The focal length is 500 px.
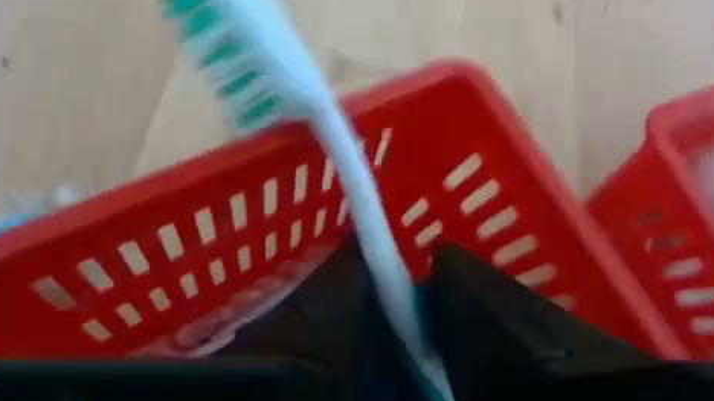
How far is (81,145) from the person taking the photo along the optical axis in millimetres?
130

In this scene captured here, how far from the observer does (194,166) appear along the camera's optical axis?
0.264 feet

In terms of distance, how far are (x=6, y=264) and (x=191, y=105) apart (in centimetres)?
7.8

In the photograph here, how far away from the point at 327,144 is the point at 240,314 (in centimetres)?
5.7

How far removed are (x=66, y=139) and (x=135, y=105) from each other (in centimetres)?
2.0

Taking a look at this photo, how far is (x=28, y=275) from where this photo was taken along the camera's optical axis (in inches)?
3.06

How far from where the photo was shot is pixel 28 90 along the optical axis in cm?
13.2

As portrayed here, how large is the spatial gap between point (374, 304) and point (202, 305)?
0.048 m

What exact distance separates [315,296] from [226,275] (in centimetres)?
4.6

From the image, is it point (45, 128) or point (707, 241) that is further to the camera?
point (45, 128)

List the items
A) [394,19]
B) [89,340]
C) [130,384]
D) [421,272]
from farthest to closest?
[394,19] → [421,272] → [89,340] → [130,384]

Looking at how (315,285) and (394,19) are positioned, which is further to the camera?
(394,19)

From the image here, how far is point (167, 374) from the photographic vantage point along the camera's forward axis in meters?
0.035

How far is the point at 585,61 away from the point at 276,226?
5.42 inches

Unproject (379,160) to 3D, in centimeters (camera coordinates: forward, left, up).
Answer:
(10.7, -0.5, 0.9)

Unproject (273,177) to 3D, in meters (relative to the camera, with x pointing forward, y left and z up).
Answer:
(0.094, 0.016, 0.004)

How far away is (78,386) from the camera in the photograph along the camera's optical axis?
1.41 inches

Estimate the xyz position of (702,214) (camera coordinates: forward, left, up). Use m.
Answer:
(0.104, -0.071, -0.003)

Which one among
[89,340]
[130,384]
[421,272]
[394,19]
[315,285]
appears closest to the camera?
[130,384]

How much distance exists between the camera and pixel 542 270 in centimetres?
10.0

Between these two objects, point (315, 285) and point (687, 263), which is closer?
point (315, 285)

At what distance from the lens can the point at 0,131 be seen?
0.126 m

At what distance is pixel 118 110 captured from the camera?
0.136 metres
